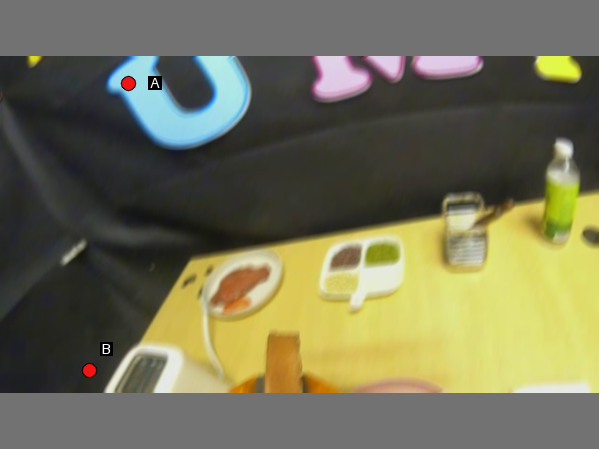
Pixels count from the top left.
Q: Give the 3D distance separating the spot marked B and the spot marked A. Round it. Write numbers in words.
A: One hundred one centimetres.
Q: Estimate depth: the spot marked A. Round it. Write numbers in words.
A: Fifty-six centimetres.
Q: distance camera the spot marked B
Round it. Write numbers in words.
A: Seventy-two centimetres.
